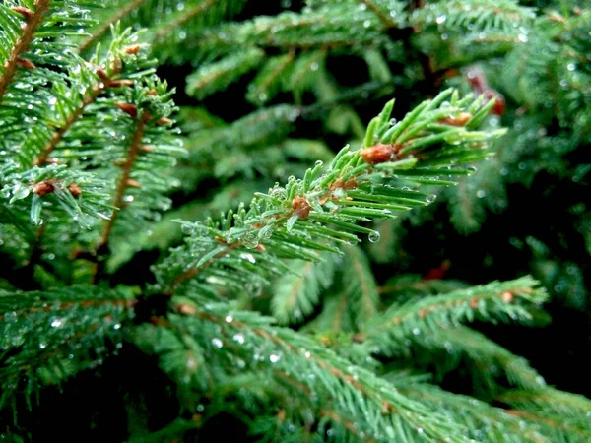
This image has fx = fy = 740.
How far from the reddish-brown bud scale located at 379,153 is the brown stem located at 122,181, in cm?
Answer:
11.1 cm.
What is the depth value of the brown stem located at 122,181, in cm?
Answer:
25.5 cm.
Which has the larger distance to the camera, the spot at pixel 158,379 or the reddish-brown bud scale located at 379,153?
Answer:
The spot at pixel 158,379.
When you look at this picture and think about how far things are from the camera, which would you say is nearer, the conifer sprig located at 337,196 or the spot at pixel 305,365?
Answer:
The conifer sprig located at 337,196.
What depth does the camera see the spot at pixel 118,367 at, in cm?
Answer:
25.8 cm.
